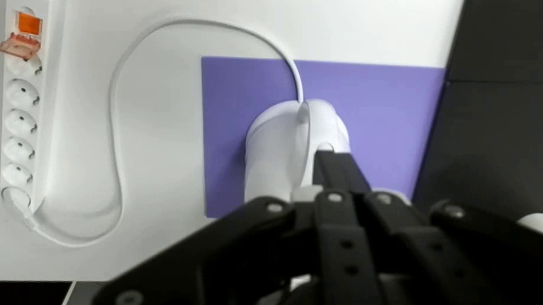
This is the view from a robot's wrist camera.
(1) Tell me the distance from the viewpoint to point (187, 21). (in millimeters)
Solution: 484 millimetres
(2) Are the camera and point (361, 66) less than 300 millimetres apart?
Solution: No
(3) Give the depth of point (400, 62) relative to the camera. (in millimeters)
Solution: 511 millimetres
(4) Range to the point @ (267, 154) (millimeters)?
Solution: 468 millimetres
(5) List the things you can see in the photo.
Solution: White rounded object, white cord, power strip, purple mat, black gripper, white table
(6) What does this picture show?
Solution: It shows a black gripper above a white object with a cord, resting on a purple mat near a white power strip.
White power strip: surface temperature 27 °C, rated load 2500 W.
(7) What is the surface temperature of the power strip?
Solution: 27 °C
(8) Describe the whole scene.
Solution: A black gripper reaches over a smooth white object that sits on a purple rectangle on a white surface. A white cord curves from the object toward a white power strip with round sockets on the left. There are dark panels on the right side.
